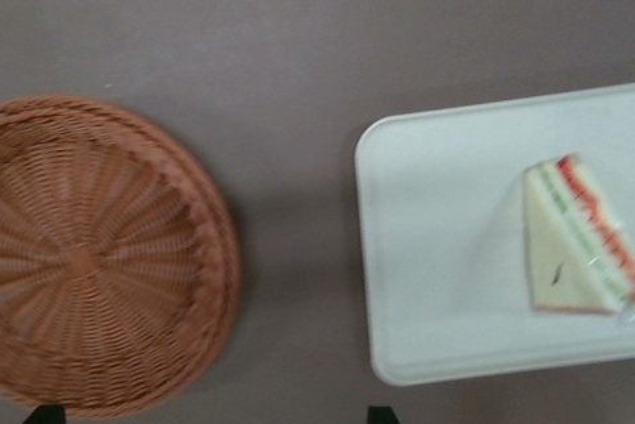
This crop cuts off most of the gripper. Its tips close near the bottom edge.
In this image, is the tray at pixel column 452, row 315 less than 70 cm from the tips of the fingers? yep
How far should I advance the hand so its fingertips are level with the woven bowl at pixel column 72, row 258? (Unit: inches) Close to 12.5 in.
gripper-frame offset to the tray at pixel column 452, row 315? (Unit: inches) It's 8.2 in to the right, 2.8 in down and 13.2 in forward.
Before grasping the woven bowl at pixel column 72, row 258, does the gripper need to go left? yep
